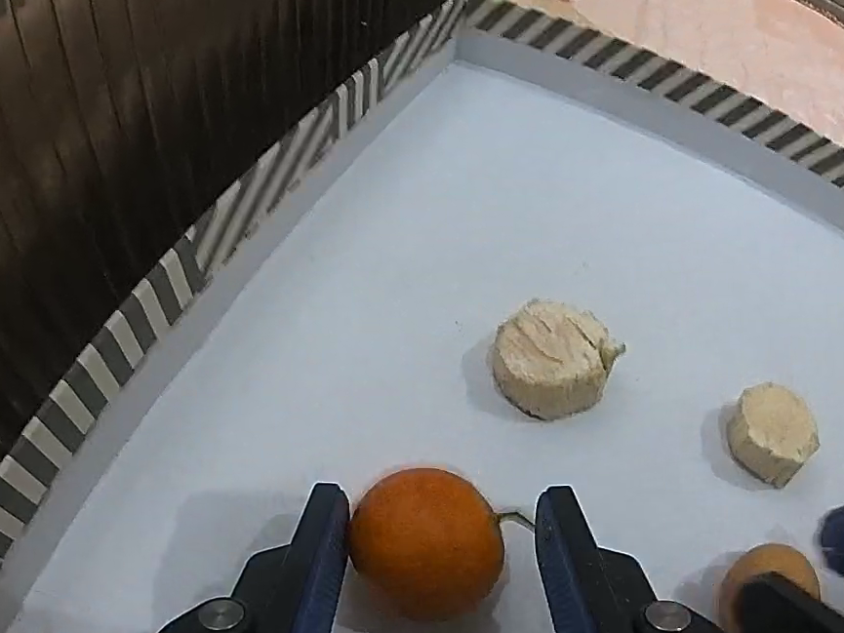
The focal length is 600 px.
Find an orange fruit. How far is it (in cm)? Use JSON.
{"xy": [425, 542], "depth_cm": 10.6}
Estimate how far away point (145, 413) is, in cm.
14.3
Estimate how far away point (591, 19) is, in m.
0.313
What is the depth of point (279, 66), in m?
0.396
